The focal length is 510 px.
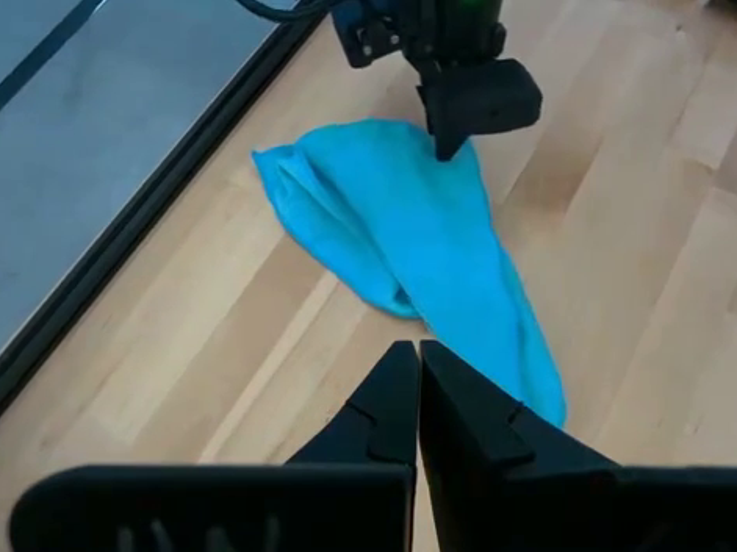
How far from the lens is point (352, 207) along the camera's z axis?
0.410 m

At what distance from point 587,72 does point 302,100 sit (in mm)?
262

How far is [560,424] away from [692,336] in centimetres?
12.4

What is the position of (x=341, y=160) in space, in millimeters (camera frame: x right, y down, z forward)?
(-22, -96, 423)

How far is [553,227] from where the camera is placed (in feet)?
1.349

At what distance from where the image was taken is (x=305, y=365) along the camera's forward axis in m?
0.376

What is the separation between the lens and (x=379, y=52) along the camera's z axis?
1.080 feet

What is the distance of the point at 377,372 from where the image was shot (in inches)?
3.48

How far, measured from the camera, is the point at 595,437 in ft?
1.155

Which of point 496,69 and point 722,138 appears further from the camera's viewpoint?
point 722,138

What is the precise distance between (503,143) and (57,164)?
1.436 metres

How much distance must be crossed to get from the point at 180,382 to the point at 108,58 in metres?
1.571

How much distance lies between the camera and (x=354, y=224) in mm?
408

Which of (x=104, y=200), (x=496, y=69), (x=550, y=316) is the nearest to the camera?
(x=496, y=69)

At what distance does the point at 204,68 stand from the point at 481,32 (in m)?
1.441

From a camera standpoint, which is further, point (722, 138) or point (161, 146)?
point (161, 146)

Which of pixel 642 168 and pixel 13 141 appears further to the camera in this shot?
pixel 13 141

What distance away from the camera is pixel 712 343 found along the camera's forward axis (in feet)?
1.227

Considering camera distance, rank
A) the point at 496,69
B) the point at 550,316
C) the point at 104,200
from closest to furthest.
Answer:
1. the point at 496,69
2. the point at 550,316
3. the point at 104,200

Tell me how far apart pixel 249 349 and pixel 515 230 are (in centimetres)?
23.0

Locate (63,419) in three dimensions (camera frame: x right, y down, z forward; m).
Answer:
(-0.225, 0.106, 0.367)

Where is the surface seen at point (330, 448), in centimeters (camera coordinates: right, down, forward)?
(-0.5, 2.1, 6.3)

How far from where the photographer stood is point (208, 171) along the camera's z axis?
439 mm
